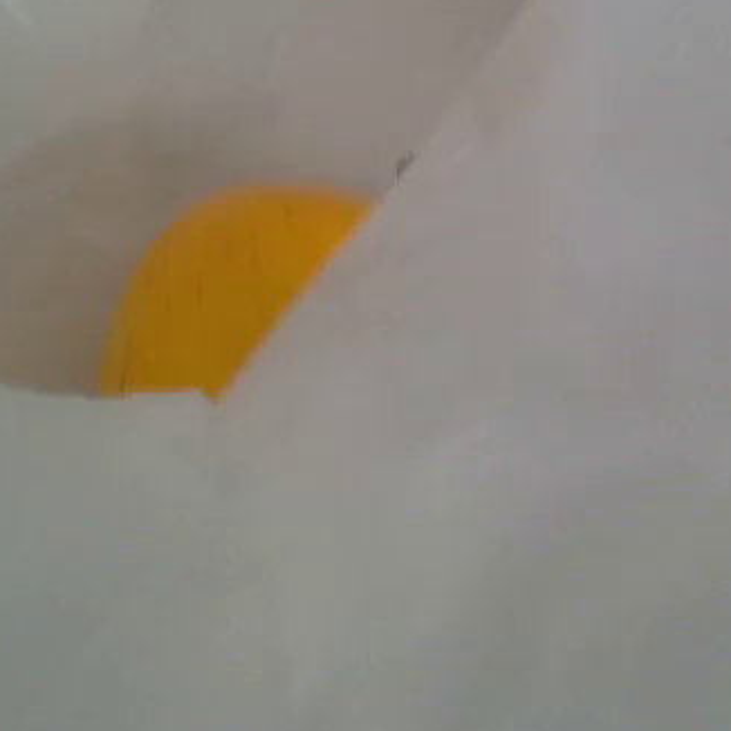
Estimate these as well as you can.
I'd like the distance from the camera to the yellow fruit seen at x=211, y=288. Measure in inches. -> Somewhere near 7.2 inches.
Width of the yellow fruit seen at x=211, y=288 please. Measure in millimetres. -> It measures about 32 millimetres.
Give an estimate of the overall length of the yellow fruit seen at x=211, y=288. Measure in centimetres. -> About 5.5 centimetres.
